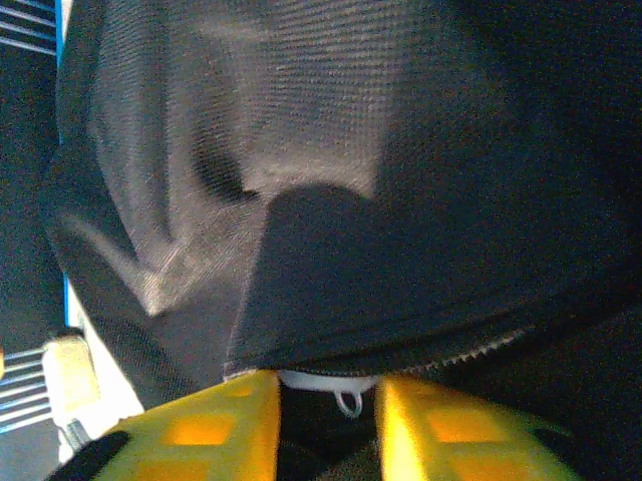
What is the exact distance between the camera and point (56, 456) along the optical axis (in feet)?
2.05

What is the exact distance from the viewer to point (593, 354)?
64 millimetres

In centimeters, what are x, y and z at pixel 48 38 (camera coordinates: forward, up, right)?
(53.7, 28.5, -37.8)

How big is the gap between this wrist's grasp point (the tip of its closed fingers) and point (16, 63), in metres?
0.65

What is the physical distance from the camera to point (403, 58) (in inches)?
2.93

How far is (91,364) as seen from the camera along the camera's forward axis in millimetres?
480

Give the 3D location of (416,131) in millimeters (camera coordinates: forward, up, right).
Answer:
(76, 22, 18)

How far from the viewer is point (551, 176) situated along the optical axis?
6.6 cm

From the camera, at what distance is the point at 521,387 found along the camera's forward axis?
0.07m

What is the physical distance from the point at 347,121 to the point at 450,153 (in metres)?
0.02

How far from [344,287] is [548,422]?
0.145ft

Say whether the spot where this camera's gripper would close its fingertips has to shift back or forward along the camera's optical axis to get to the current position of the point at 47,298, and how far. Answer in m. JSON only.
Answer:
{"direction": "forward", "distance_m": 0.491}

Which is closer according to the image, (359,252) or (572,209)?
(572,209)

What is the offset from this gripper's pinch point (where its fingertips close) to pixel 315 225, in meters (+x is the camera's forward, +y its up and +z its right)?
(0.000, 0.039, -0.003)

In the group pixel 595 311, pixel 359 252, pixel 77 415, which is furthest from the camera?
pixel 77 415

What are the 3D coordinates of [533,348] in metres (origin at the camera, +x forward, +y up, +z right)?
(0.069, -0.018, 0.037)

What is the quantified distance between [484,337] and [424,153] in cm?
3.6

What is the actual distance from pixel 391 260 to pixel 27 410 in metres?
0.73

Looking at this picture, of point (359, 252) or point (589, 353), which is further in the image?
point (359, 252)

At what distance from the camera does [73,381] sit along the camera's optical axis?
1.512ft

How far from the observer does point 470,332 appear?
70mm

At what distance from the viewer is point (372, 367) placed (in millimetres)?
78

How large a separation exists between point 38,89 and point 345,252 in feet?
2.10

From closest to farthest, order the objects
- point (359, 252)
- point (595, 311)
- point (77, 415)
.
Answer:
point (595, 311) → point (359, 252) → point (77, 415)

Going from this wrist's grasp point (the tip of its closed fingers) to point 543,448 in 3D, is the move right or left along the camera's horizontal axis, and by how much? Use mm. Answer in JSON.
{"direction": "right", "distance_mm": 31}

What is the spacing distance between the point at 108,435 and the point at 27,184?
626 mm
